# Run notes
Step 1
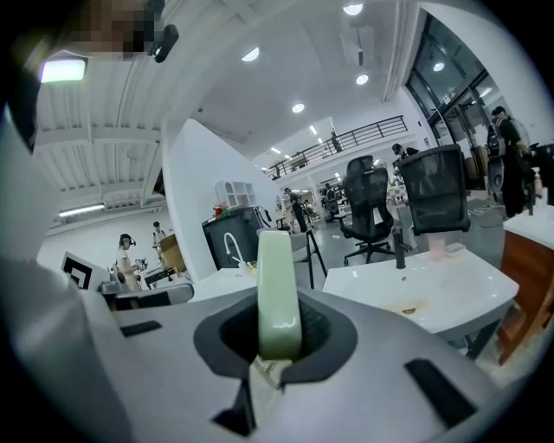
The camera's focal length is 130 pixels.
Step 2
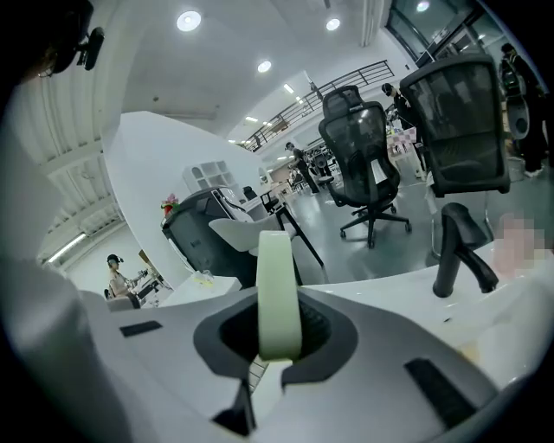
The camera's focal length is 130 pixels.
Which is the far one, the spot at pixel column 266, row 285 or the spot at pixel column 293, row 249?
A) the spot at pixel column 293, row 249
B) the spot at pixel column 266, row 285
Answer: A)
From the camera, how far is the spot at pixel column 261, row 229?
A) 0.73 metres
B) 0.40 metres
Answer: A)
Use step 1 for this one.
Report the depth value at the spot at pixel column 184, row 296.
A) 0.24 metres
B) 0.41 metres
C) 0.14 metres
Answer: C)
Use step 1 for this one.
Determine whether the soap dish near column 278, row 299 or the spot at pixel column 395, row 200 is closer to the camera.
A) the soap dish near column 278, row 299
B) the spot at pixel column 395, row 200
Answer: A)
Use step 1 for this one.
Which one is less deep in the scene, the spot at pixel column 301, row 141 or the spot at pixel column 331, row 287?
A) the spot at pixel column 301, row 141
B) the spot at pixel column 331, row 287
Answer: B)
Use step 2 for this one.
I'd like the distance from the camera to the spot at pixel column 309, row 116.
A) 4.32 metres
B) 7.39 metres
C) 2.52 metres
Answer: A)
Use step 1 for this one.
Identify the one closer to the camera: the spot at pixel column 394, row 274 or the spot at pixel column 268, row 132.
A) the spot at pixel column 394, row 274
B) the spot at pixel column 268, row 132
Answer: A)
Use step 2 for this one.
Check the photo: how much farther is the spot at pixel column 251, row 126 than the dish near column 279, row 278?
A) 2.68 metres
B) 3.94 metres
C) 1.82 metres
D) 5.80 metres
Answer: D)
